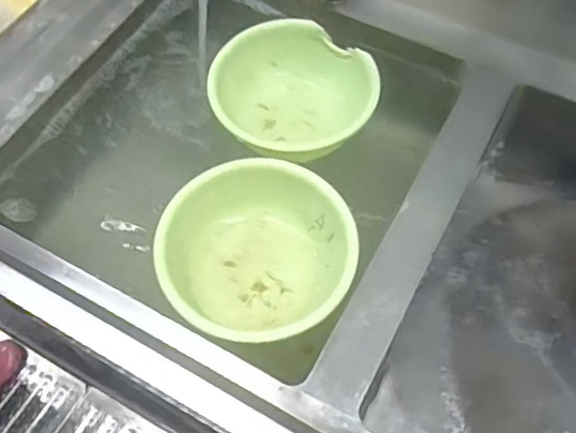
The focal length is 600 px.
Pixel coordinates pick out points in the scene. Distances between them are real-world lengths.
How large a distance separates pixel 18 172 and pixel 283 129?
0.381 m

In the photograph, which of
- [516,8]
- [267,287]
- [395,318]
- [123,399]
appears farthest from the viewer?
[123,399]

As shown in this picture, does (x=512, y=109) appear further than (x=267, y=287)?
Yes

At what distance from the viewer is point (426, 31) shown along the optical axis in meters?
0.973

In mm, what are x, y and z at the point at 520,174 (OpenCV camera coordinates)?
(389, -71, 1001)

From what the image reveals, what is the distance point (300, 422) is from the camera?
2.022 feet

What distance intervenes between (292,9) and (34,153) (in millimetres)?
475

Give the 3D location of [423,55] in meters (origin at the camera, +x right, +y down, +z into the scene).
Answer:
(0.206, -0.245, 0.910)

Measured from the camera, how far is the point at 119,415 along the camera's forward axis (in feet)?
4.617

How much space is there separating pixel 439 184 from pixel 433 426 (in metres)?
0.325

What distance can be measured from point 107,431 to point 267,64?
0.958m

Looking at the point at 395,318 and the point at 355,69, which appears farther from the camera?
the point at 355,69

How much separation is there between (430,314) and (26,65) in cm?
68.2

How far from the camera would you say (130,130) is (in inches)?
34.57

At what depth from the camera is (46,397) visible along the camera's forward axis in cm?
143.4

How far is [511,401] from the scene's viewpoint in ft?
2.495

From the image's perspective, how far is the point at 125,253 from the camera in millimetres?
788

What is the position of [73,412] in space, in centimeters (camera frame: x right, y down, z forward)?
(-50.9, 46.4, 142.0)

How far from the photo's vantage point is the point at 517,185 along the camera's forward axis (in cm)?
99.4

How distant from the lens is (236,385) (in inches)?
24.60

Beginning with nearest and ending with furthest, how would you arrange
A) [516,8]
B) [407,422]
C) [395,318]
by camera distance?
[395,318], [407,422], [516,8]

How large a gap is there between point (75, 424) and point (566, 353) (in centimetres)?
110.1
